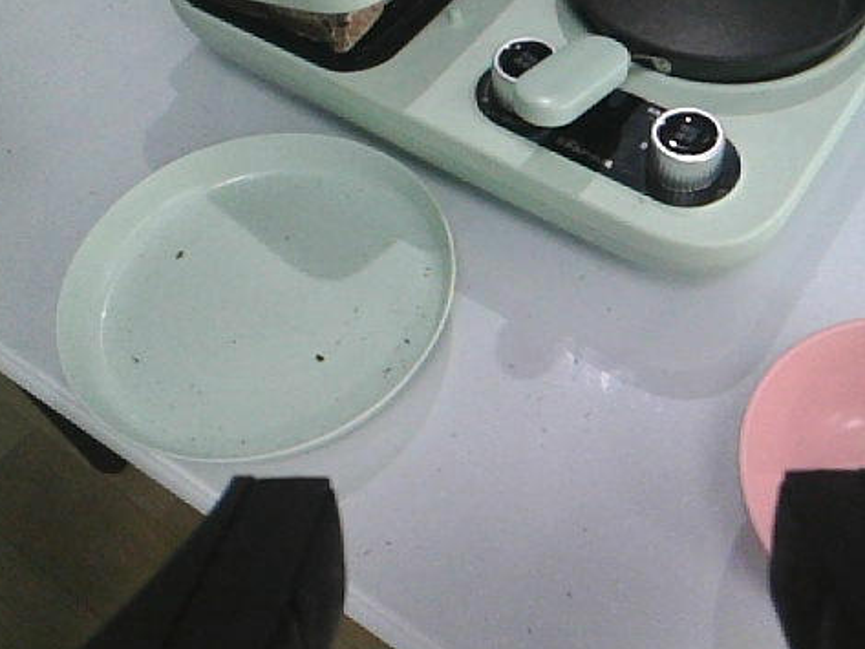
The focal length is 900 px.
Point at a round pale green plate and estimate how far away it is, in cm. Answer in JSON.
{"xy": [260, 291], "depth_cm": 44.3}
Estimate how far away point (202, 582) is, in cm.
8.9
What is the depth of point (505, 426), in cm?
40.4
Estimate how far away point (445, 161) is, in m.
0.444
